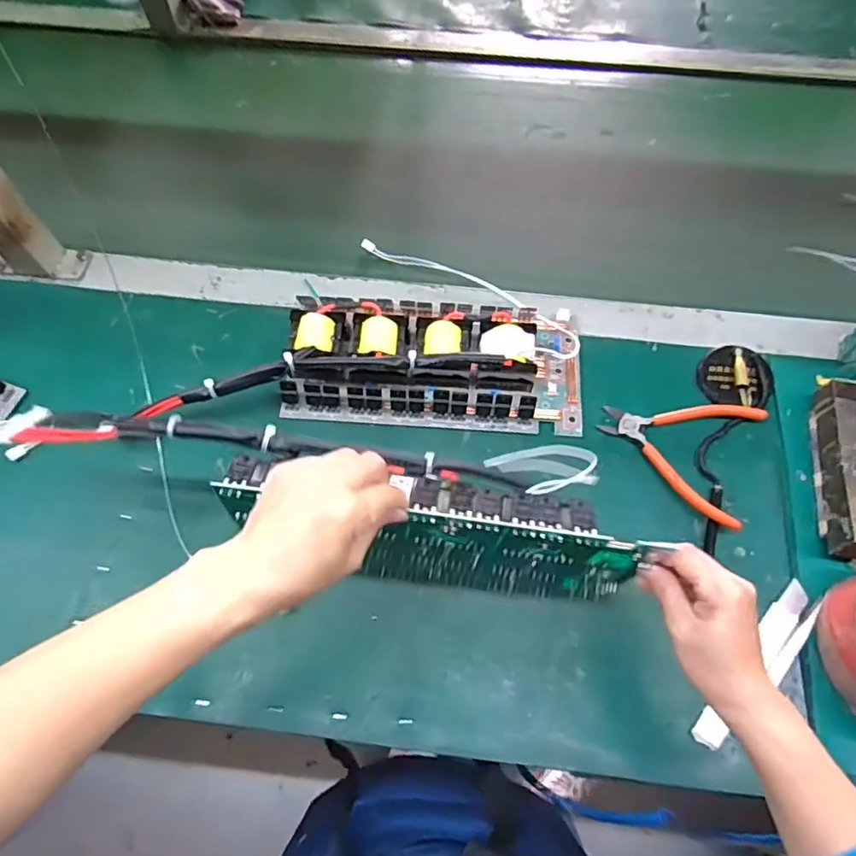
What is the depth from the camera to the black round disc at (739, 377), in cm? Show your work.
Edge pixels: (695, 378), (773, 378)
Actual size across the view ~ 7.7 cm
Apparent size = 773 - 695 = 78 px
Focal length ~ 580 px
Distance from the camera = focal length * actual size / apparent size = 580 * 7.7 / 78 = 57.3 cm
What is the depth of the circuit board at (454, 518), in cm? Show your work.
Edge pixels: (219, 499), (646, 553)
Actual size across the view ~ 31.0 cm
Apparent size = sqrt((646 - 219)**2 + (553 - 499)**2) = 430 px
Distance from the camera = focal length * actual size / apparent size = 580 * 31.0 / 430 = 41.8 cm
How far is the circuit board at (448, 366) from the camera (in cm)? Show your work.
Edge pixels: (288, 355), (580, 374)
Actual size across the view ~ 28.2 cm
Apparent size = sqrt((580 - 288)**2 + (374 - 355)**2) = 293 px
Distance from the camera = focal length * actual size / apparent size = 580 * 28.2 / 293 = 55.8 cm
